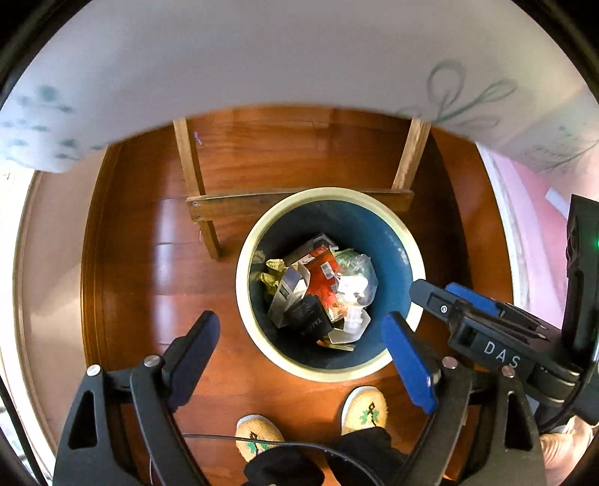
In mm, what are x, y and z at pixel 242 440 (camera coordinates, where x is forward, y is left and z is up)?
(369, 124, -412)

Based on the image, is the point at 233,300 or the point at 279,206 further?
the point at 233,300

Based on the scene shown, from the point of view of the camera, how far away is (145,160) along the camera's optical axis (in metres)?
0.53

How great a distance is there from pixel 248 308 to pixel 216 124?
0.57 m

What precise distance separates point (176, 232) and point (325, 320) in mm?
408

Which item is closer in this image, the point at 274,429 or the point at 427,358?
the point at 427,358

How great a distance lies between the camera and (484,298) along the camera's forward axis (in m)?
0.14

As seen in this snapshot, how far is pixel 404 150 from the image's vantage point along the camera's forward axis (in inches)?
14.03

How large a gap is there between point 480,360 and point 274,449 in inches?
19.20

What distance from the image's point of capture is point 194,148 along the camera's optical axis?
30.0 centimetres

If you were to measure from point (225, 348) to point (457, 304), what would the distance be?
47.6cm

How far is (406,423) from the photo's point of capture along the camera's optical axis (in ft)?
1.48

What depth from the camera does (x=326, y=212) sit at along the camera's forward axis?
337 mm

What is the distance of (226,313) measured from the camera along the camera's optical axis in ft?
1.58

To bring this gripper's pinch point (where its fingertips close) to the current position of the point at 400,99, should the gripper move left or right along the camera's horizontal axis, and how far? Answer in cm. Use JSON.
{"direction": "right", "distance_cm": 3.2}

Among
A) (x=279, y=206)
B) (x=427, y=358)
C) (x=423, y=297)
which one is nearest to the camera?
(x=427, y=358)

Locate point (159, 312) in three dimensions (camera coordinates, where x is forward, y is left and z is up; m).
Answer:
(0.460, 0.329, -0.141)

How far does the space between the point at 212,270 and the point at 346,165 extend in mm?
436

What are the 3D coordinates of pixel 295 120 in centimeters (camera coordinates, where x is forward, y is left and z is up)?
(59.5, 0.8, 38.5)

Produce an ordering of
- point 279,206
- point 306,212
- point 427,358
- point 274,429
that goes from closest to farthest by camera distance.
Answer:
point 427,358 < point 279,206 < point 306,212 < point 274,429

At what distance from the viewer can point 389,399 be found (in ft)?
1.52

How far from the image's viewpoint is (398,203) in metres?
0.40

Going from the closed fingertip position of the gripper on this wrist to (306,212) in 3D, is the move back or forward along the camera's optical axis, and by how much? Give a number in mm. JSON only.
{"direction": "forward", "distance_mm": 189}

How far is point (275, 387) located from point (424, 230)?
552 millimetres

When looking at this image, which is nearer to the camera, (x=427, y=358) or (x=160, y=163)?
(x=427, y=358)

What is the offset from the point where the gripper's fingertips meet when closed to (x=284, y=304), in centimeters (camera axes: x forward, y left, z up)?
(23.0, 2.2, -4.9)

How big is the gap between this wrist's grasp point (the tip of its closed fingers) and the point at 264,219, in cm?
15.1
